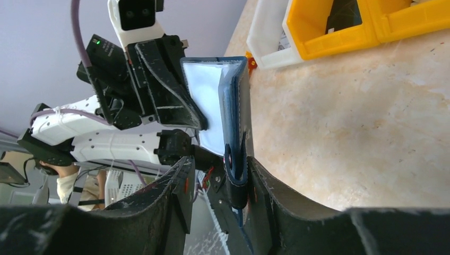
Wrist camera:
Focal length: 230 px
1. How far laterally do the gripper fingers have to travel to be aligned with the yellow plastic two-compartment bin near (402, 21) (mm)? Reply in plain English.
The side offset from the fingertips to the yellow plastic two-compartment bin near (402, 21) works out to 187 mm right.
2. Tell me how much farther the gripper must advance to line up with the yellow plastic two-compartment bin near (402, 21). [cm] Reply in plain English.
Along the tool axis, the yellow plastic two-compartment bin near (402, 21) sits beyond the tool tip by 15.4 cm.
